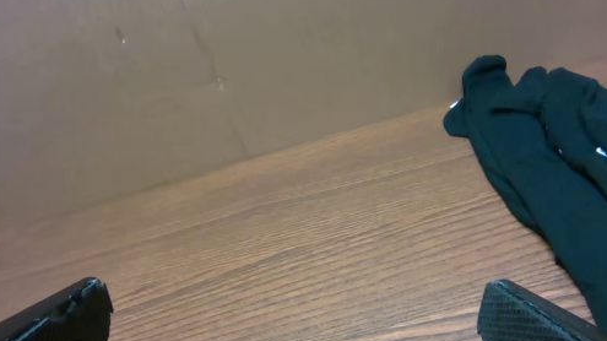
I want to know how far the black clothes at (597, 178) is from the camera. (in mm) 327 millimeters
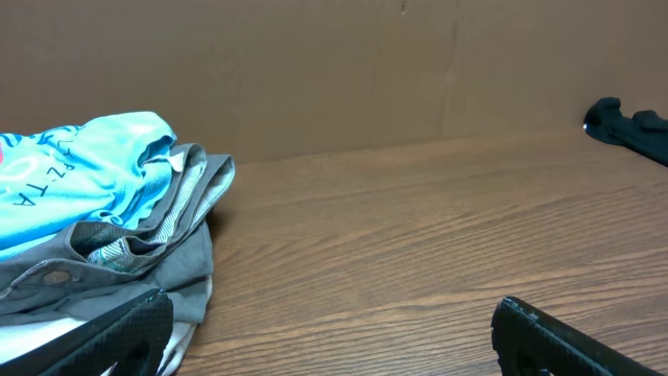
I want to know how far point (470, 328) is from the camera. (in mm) 292 millimeters
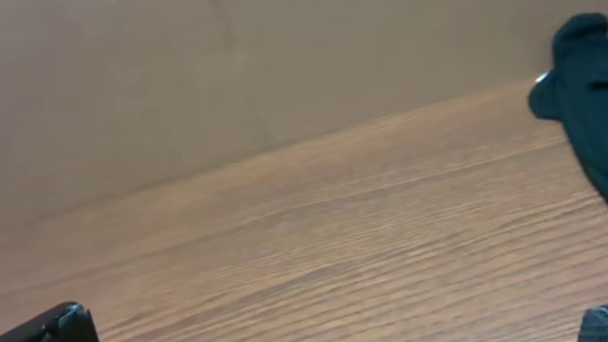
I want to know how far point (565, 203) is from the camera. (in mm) 381 millimeters
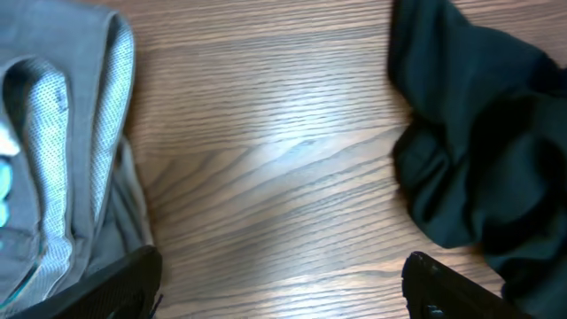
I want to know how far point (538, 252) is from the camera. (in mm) 202 millimeters
